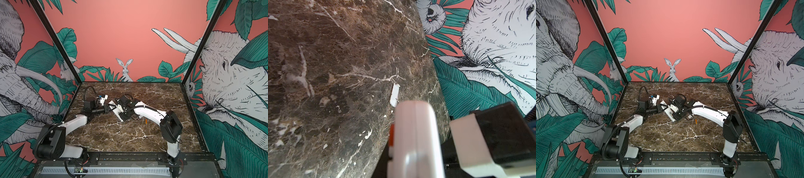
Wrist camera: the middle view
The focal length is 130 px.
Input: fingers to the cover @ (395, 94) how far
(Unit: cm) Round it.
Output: 26 centimeters.
